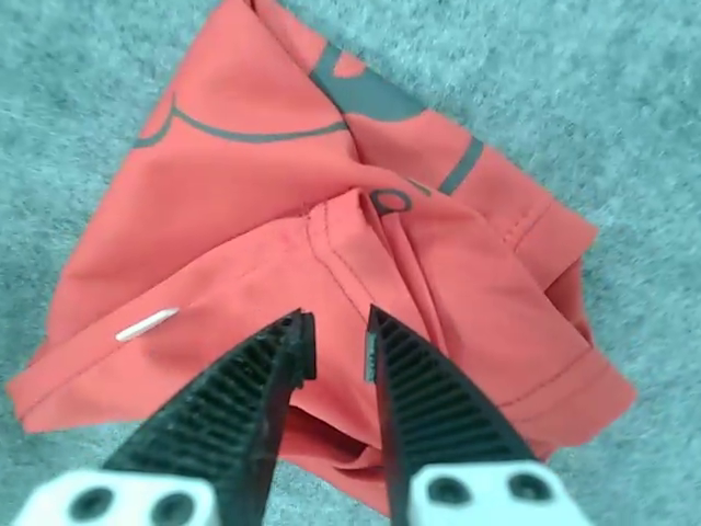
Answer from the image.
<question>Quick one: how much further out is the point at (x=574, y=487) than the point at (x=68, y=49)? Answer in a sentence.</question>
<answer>The point at (x=574, y=487) is 2.8 in farther back.</answer>
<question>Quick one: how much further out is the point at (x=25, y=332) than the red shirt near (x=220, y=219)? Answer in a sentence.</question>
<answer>The point at (x=25, y=332) is 1.9 in farther back.</answer>
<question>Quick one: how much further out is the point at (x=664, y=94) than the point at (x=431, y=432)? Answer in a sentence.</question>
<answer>The point at (x=664, y=94) is 2.2 in farther back.</answer>
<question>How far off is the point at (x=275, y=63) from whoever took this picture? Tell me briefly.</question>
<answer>Somewhere near 5.2 in.</answer>
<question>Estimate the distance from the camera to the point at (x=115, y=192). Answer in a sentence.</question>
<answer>It's roughly 5.7 in from the lens.</answer>
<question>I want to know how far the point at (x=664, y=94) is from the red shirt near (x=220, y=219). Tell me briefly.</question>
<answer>Somewhere around 5.3 in.</answer>
